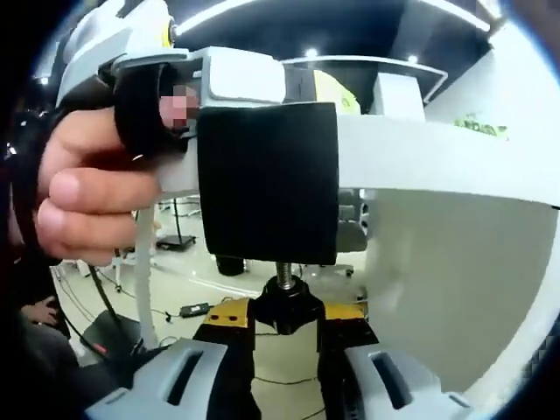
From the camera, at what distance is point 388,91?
2212mm

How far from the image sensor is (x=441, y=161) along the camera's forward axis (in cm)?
4.4

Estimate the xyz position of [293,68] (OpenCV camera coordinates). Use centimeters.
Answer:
(0.3, -6.5, 6.7)

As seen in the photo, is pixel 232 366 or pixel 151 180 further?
pixel 151 180

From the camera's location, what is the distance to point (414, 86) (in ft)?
6.573

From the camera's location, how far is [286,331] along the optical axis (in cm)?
9.0

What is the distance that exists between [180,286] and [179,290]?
5.0 centimetres

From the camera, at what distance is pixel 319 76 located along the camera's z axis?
0.244 ft

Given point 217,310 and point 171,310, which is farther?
point 171,310

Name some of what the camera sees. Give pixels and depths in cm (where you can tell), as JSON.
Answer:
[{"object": "desk", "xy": [455, 157]}, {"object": "knob", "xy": [286, 308], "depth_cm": 9.1}]

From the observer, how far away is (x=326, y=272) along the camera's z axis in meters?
1.220

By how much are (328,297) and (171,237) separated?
6.258ft

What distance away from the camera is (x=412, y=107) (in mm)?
2119

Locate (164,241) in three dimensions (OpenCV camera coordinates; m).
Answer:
(-1.415, 0.359, 1.782)

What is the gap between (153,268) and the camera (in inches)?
50.77

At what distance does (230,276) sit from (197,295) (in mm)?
328

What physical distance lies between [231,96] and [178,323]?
1.102 metres

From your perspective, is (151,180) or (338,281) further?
(338,281)
